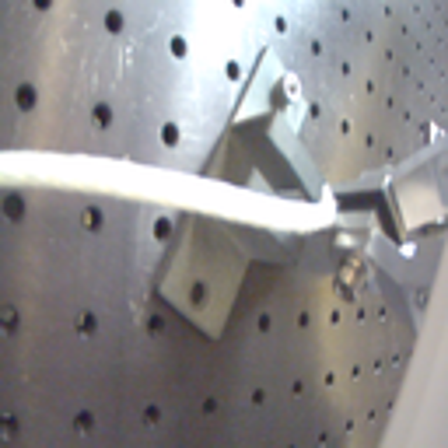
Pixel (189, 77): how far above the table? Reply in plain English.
Measured up from the table, pixel (189, 77) is at 0.0 cm.
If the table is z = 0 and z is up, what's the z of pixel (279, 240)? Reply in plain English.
Pixel (279, 240) is 2.8 cm above the table.
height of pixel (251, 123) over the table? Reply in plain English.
Pixel (251, 123) is 1.6 cm above the table.
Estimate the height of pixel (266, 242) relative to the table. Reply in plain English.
Pixel (266, 242) is 2.2 cm above the table.
